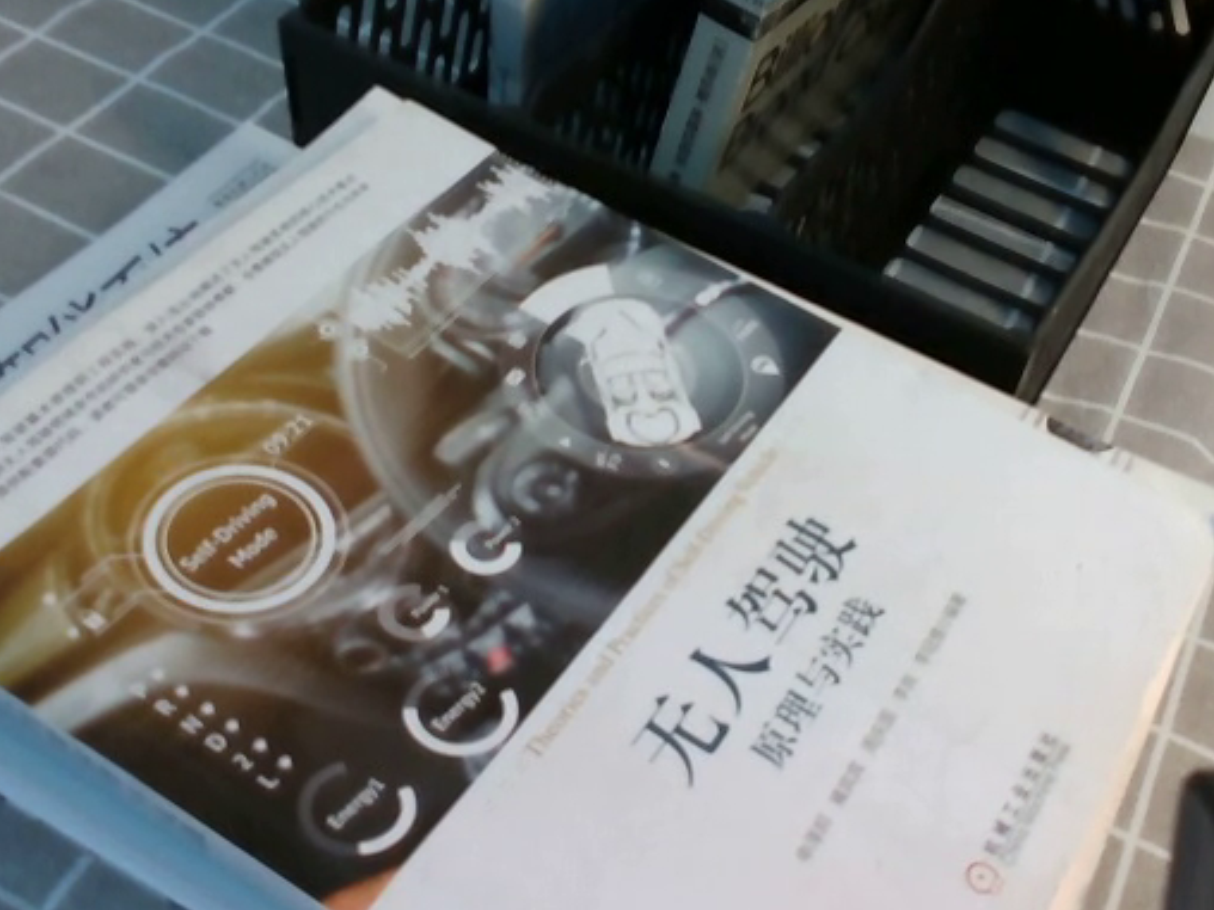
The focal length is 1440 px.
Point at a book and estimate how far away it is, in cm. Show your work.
Location: (529, 617)
Edge pixels: (21, 380), (1076, 897)
Size in pixels = √((1076 − 21)² + (897 − 380)²) = 1175 px
True size ≈ 24.3 cm
Depth = focal length × true size / size in pixels = 1440 × 24.3 / 1175 = 29.8 cm
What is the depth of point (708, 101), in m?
0.454
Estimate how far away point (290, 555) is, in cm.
29.9
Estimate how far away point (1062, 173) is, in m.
0.588
